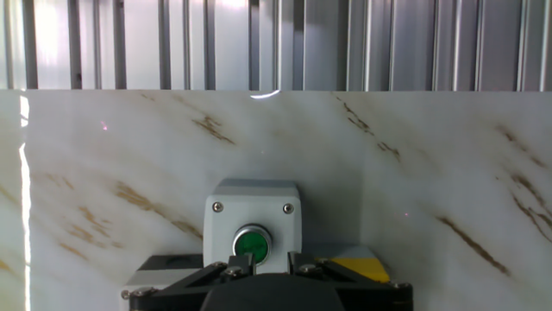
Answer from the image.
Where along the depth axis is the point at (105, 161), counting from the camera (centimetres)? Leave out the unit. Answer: 36.2
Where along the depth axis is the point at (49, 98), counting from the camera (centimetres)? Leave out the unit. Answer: 35.5
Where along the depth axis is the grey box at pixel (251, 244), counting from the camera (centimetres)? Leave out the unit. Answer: 27.6
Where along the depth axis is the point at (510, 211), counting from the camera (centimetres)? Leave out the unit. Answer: 37.0
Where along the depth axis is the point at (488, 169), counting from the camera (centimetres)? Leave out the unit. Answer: 36.6
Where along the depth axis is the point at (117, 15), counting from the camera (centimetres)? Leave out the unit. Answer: 35.0
